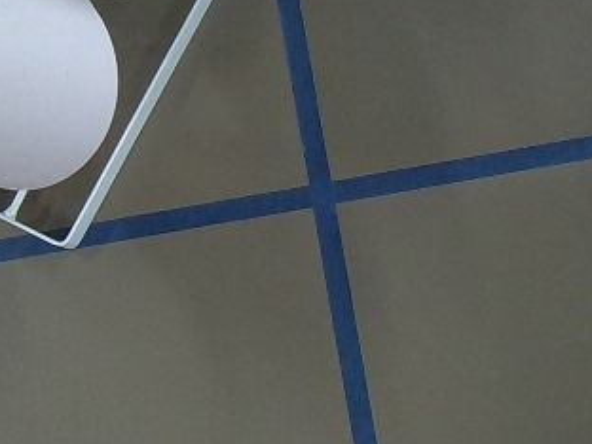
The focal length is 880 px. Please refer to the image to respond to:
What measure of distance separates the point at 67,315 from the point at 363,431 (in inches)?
5.39

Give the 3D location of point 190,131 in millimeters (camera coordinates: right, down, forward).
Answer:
(-46, -39, 391)

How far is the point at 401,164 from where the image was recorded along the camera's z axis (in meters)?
0.385

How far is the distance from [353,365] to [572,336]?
0.094m

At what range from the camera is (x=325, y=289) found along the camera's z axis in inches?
14.92

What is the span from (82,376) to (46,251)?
0.186 feet

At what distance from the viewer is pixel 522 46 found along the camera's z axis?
15.30 inches

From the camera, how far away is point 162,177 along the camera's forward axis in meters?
0.389

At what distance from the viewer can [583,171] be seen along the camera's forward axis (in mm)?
380

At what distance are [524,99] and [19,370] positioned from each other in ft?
0.813

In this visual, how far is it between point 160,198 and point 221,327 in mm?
62

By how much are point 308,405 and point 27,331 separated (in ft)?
0.411

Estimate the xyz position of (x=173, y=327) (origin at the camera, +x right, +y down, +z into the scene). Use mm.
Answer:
(-53, 45, 380)

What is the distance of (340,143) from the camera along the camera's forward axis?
0.387 m

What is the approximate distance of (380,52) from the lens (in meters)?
0.392

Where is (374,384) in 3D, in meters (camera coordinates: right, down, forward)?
(0.034, 0.069, 0.373)

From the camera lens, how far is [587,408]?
366 millimetres

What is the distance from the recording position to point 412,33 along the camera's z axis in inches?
15.43
